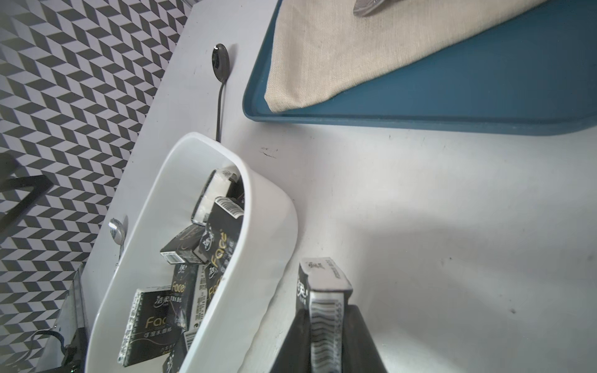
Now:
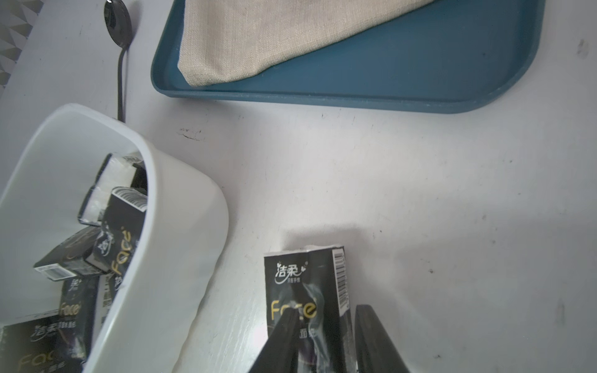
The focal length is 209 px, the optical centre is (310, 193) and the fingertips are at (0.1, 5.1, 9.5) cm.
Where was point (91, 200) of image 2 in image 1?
[200, 205]
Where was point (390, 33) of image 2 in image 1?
[467, 51]
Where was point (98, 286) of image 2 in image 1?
[197, 273]
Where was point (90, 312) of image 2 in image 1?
[191, 292]
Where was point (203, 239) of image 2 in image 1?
[278, 246]
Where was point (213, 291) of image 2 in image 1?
[281, 292]
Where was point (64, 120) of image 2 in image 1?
[188, 144]
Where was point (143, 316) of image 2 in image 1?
[233, 304]
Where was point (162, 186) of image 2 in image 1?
[254, 200]
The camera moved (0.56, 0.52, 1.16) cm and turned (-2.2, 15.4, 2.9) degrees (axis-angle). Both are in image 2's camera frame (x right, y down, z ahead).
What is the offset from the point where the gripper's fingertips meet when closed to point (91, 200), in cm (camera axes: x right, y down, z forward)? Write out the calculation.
Same point in image 1: (200, 205)
Lens distortion: small
With the camera's turn undone = (200, 205) rotated by (2.2, -15.4, -2.9) degrees = (115, 207)
Parallax in x = 115 - 91 = 24 px
Pixels from centre = 115 - 310 = -195 px
Depth = (focal length × move right - pixels from centre × move ahead) / parallax = (209 × 0.56 - (-195) × 1.16) / 24 = (117.04 - (-226.2)) / 24 = 343.24 / 24 = 14.3 cm
Right of the camera = (x - centre x) × depth / focal length = (91 - 310) × 14.3 / 209 = -15.0 cm
Down from the camera = (y - centre y) × depth / focal length = (200 - 193) × 14.3 / 209 = 0.5 cm
From the fingertips = (right, down, depth) - fingertips = (-15.0, 0.5, 14.3) - (0.1, 5.1, 9.5) = (-15.1, -4.6, 4.8) cm
Between the fingers? no
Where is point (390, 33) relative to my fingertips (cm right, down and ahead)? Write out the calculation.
Same point in image 1: (467, 51)
Lens distortion: small, but non-square pixels can throw off triangulation
Depth by eye ≈ 13.5 cm
Right of the camera ≈ 5.1 cm
Down from the camera ≈ -9.8 cm
From the fingertips = (right, down, depth) - fingertips = (5.1, -9.8, 13.5) - (0.1, 5.1, 9.5) = (5.0, -14.9, 4.0) cm
Between the fingers? no
